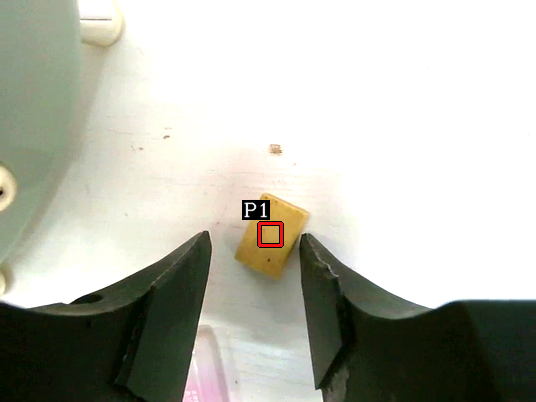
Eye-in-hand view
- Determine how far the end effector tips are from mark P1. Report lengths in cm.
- around 0.8 cm
